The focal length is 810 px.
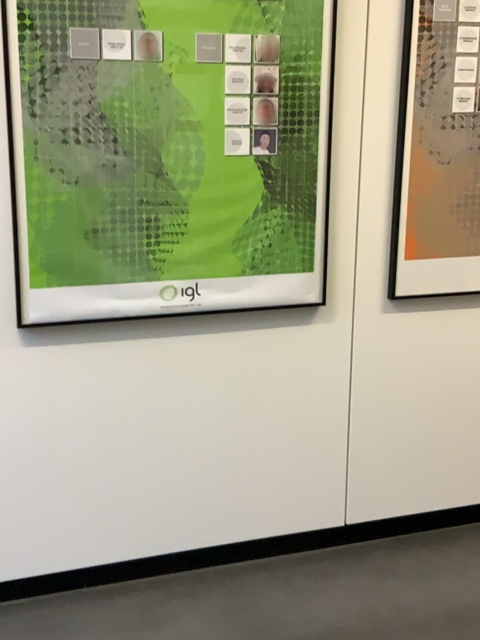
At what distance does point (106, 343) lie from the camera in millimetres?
2324

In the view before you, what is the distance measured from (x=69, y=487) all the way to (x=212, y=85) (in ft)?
4.04

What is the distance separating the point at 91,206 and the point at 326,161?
27.6 inches

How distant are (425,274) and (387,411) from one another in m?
0.47

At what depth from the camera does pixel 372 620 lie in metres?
2.37

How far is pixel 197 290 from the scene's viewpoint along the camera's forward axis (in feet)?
7.69

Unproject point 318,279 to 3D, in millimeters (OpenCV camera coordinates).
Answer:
(240, -126, 2465)

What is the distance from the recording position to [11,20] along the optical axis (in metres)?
1.99

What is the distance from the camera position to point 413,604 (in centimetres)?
244

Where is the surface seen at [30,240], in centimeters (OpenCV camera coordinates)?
(-56, -21, 216)

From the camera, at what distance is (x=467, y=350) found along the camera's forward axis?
2.73m

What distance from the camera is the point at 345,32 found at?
2.31 m

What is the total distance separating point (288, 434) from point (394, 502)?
502 millimetres

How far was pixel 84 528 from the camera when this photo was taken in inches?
97.0

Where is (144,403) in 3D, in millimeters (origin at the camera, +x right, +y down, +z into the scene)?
(-282, 247, 2415)

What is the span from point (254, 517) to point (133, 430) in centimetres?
52

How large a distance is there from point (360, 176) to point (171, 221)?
0.61 metres

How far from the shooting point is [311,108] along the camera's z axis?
2.30 m
